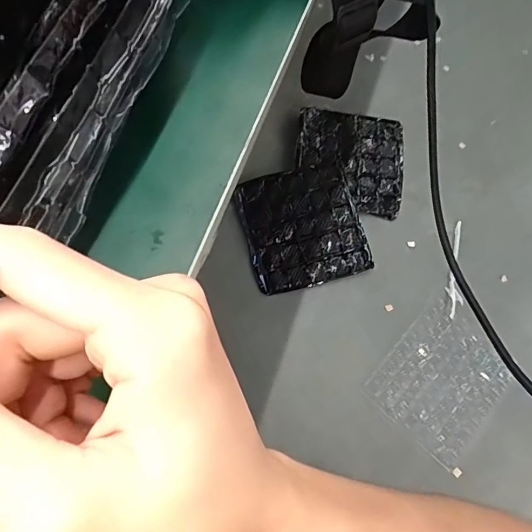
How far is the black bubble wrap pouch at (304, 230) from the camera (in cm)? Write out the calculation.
Edge pixels: (281, 171), (314, 286)
Actual span ~ 28.8 cm
Apparent span = sqrt((314 - 281)**2 + (286 - 171)**2) = 120 px
Focal length ~ 430 px
Depth = focal length * actual span / apparent span = 430 * 28.8 / 120 = 103.2 cm
